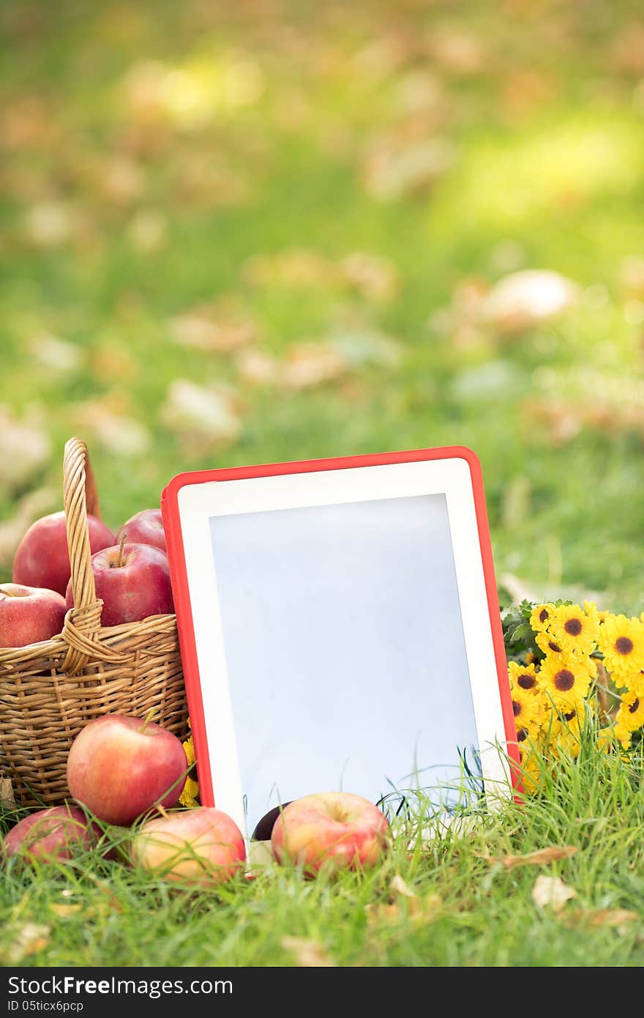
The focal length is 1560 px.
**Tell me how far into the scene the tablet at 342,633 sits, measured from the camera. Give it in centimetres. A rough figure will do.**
about 94 centimetres

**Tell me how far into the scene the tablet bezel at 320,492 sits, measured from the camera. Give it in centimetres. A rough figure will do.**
about 94 centimetres

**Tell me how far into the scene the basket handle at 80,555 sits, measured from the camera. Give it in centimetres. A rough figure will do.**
about 88 centimetres

